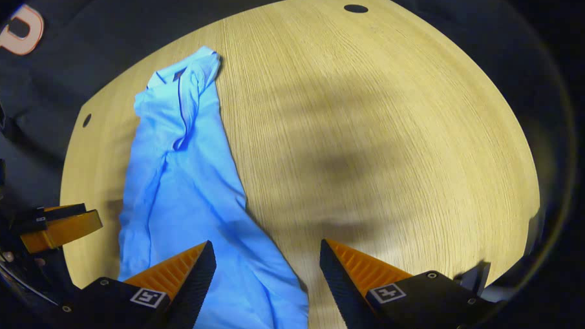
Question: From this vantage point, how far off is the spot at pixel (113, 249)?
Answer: Depth: 9.3 in.

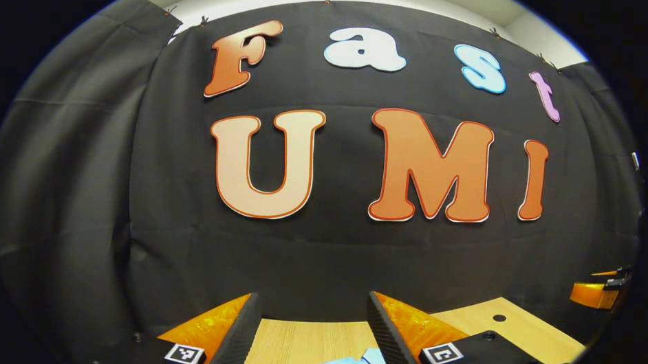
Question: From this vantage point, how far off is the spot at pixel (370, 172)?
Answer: Depth: 20.8 in.

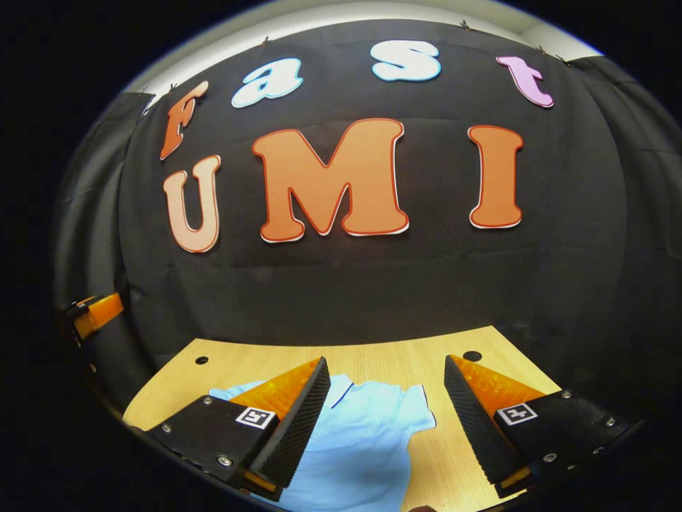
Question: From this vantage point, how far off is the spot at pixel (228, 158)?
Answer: Depth: 19.4 in.

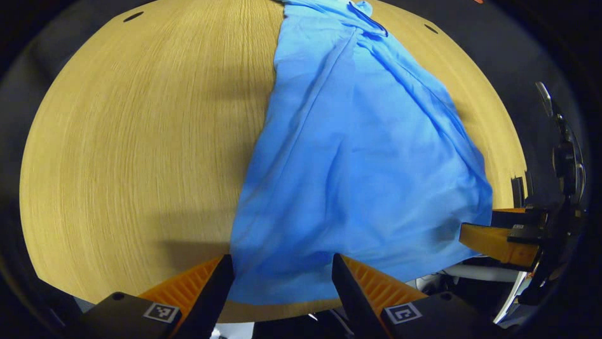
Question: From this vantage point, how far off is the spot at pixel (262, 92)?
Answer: Depth: 7.5 in.

